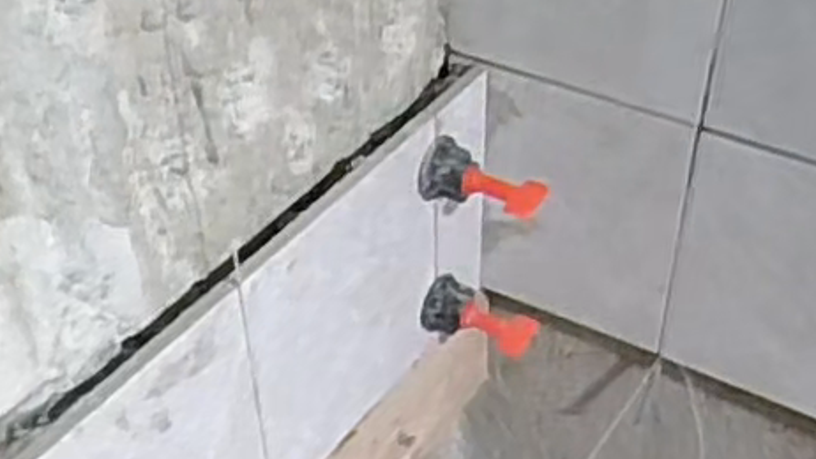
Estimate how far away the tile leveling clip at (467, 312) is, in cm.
62.9
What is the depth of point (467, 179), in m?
0.550
